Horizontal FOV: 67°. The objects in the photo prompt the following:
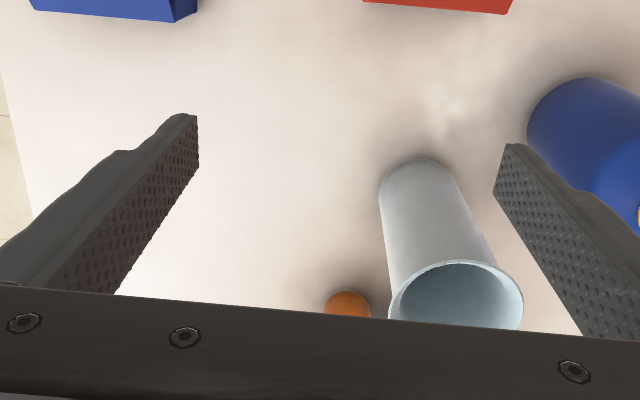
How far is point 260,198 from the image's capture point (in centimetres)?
37.1

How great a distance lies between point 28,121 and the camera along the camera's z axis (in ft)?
1.141

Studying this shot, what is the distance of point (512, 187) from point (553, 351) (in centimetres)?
12.3

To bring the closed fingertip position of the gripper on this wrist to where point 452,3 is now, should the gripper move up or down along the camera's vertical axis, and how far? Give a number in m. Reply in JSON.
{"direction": "up", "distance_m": 0.085}

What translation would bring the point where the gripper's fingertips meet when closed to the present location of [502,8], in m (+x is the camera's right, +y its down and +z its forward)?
(0.085, -0.083, 0.049)

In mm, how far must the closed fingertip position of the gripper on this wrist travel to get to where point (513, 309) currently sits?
120

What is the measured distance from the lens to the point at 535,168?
17.8cm

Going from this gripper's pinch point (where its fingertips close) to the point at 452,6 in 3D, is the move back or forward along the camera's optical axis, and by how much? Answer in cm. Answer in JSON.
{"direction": "forward", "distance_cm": 5.0}

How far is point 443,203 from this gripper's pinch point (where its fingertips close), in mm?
103

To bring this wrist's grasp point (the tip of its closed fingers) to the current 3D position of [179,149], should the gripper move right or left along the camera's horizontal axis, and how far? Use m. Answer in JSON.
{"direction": "left", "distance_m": 0.064}

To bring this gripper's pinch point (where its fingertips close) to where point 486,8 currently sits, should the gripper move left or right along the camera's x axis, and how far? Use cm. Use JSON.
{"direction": "right", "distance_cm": 7.7}

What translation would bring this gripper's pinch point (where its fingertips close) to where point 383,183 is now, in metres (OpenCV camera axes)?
(0.034, 0.007, 0.145)

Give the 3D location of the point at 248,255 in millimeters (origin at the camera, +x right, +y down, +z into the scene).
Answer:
(-59, 46, 396)

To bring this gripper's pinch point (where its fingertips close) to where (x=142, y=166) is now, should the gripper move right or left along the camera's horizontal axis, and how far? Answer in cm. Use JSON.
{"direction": "left", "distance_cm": 6.8}

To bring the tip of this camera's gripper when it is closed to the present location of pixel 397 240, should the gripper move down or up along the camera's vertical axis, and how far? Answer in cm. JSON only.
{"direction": "down", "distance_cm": 4.3}

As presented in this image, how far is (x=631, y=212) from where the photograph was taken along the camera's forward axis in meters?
0.237

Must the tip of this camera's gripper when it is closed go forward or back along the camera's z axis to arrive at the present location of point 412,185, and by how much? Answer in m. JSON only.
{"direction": "forward", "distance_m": 0.107}

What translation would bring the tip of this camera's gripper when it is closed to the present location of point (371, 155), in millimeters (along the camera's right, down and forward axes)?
(25, -13, 144)

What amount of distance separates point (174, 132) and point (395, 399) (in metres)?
0.142

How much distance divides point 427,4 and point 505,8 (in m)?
0.041
